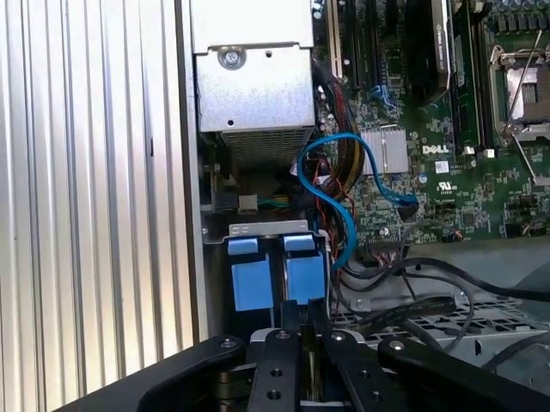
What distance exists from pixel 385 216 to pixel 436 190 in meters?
0.058

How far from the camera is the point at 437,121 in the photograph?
334 millimetres

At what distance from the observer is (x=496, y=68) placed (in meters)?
0.336

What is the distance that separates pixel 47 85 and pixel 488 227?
467mm

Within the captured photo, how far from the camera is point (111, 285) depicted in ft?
1.112

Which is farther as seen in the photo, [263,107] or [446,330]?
[446,330]

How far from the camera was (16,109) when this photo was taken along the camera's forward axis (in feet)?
1.119

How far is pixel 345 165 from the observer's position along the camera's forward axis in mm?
269

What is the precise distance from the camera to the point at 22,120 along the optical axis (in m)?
0.341

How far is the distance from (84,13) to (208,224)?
0.999 feet

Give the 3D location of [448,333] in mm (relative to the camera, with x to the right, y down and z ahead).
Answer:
(133, 94, 258)

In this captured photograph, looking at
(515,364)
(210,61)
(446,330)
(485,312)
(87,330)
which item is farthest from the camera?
(87,330)

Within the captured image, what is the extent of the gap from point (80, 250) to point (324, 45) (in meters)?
0.315

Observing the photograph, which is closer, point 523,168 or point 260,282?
point 260,282

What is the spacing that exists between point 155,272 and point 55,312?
0.105m

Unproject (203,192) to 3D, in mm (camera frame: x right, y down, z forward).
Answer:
(-42, -10, 199)

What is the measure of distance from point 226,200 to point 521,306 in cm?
27.8

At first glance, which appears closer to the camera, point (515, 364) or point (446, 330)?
point (515, 364)

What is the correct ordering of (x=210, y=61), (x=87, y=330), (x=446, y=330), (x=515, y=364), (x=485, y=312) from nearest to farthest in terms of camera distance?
(x=210, y=61) → (x=515, y=364) → (x=446, y=330) → (x=485, y=312) → (x=87, y=330)

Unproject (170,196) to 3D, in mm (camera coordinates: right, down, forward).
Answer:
(-106, -15, 346)

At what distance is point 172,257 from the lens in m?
0.344

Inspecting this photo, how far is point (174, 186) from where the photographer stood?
0.347m

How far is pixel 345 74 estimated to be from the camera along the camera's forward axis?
329mm
